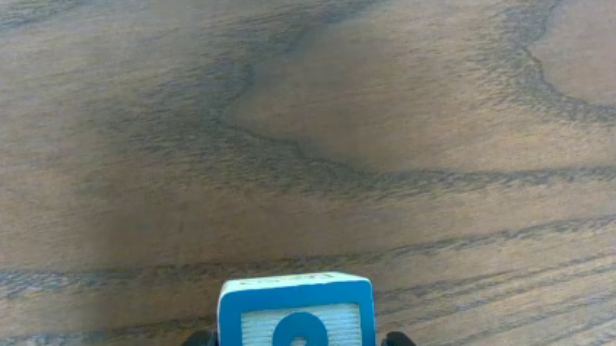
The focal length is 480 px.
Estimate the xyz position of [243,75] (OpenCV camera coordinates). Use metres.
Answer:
(-0.017, -0.026, 0.127)

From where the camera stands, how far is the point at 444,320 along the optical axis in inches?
4.91

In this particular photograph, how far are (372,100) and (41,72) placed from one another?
0.285 feet

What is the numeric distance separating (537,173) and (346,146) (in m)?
0.056

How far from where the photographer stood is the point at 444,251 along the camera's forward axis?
5.04 inches

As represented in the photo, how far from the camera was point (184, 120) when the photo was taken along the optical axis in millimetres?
123

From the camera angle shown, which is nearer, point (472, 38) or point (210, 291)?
point (210, 291)

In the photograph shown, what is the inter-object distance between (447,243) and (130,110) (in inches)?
3.57

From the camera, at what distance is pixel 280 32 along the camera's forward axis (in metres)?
0.131

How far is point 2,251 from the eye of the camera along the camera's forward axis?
110 mm

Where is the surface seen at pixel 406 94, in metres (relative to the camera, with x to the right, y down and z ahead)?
(0.027, -0.022, 0.134)

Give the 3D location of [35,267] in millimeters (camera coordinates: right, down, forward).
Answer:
(-65, 23, 111)

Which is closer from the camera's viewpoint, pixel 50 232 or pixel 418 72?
pixel 50 232

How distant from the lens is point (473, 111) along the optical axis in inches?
5.38

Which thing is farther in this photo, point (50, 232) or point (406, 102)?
point (406, 102)

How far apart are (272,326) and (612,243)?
10.7 centimetres

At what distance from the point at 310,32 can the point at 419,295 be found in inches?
3.04

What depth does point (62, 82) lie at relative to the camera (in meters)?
0.119

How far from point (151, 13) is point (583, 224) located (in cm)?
13.3

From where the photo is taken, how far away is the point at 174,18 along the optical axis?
127mm

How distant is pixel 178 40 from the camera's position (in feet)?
0.414
